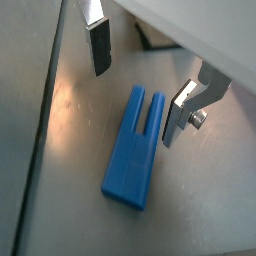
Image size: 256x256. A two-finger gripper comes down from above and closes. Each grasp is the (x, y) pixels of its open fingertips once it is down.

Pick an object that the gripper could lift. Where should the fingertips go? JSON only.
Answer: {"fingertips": [[110, 132], [166, 152]]}

